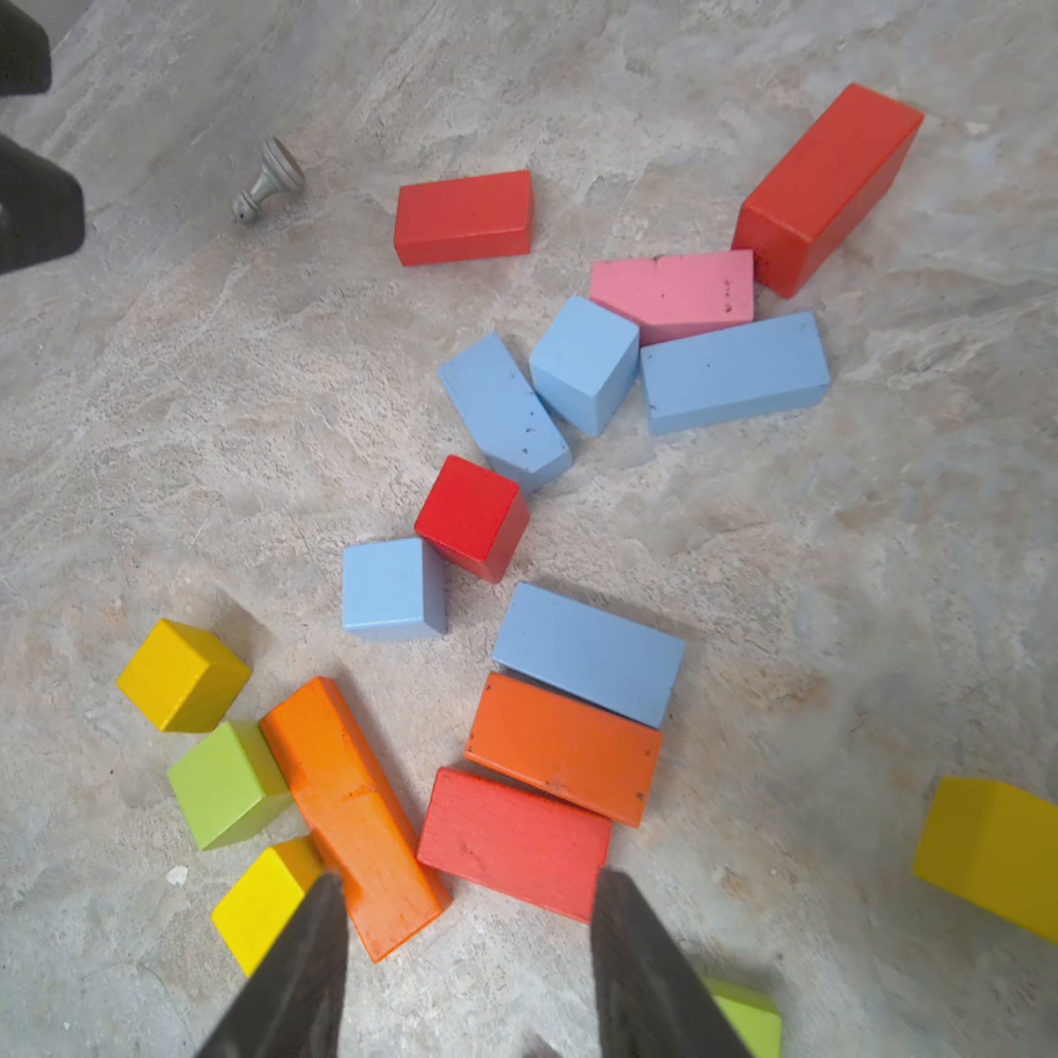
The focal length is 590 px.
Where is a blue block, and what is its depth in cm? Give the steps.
Location: (614, 663)
Edges: (502, 623), (673, 685)
Span in the image = √((673 − 502)² + (685 − 623)²) = 182 px
Actual span ≈ 6.1 cm
Depth = focal length × actual span / span in the image = 590 × 6.1 / 182 = 19.8 cm
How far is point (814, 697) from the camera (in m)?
0.199
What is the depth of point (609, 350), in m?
0.217
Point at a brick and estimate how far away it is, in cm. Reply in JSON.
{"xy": [808, 204], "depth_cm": 21.2}
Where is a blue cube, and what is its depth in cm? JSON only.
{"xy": [391, 575], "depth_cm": 21.5}
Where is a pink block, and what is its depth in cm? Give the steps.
Location: (685, 295)
Edges: (669, 256), (676, 339)
Span in the image = √((676 − 669)² + (339 − 256)²) = 83 px
Actual span ≈ 3.2 cm
Depth = focal length × actual span / span in the image = 590 × 3.2 / 83 = 22.7 cm
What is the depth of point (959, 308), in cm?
22.0
